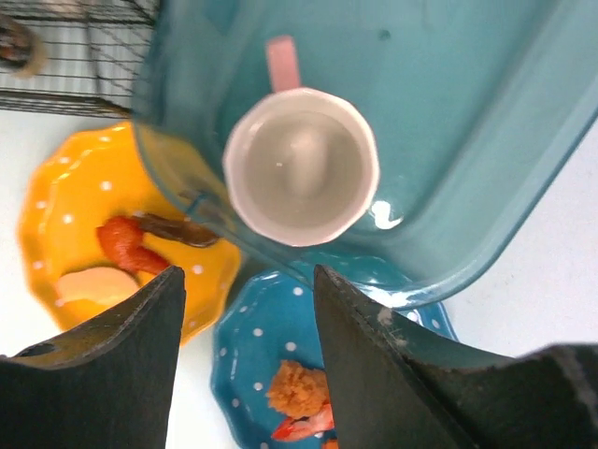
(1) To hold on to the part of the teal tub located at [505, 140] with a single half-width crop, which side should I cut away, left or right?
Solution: left
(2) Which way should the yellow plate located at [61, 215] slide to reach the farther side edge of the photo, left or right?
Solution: right
